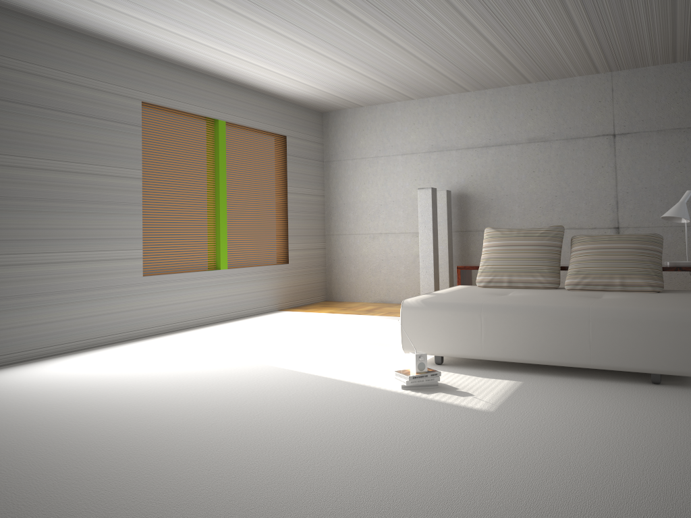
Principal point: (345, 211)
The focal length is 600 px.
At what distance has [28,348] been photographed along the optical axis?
533 centimetres

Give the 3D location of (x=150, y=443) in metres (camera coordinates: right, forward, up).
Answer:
(-1.01, 3.09, -1.20)

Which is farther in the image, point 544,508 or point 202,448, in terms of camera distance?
point 202,448

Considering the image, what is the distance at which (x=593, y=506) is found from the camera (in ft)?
7.45

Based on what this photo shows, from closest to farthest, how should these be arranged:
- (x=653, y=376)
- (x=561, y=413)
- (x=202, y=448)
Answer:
(x=202, y=448) < (x=561, y=413) < (x=653, y=376)

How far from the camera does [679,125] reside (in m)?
7.45

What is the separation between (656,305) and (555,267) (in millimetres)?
1468

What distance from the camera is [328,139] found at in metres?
9.93

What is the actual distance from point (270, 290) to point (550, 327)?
4923mm

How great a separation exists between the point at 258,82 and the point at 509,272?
167 inches

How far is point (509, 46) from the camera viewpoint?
670cm

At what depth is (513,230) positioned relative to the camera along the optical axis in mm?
6008

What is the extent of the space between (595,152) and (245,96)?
4768 mm

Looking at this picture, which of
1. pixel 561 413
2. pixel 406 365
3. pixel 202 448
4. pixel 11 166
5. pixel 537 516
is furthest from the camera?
pixel 11 166

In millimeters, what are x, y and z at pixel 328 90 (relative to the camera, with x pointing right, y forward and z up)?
(-245, 8487, 1726)

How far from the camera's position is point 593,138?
7.94m

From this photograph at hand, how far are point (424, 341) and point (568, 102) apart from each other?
15.8 ft

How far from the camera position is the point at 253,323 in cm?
742

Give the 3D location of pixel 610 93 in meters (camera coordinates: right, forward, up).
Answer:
(3.49, 7.85, 1.55)

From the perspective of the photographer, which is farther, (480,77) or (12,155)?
(480,77)

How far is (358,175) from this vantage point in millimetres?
9636

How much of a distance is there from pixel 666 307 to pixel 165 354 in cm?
416

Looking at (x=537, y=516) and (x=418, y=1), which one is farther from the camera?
(x=418, y=1)
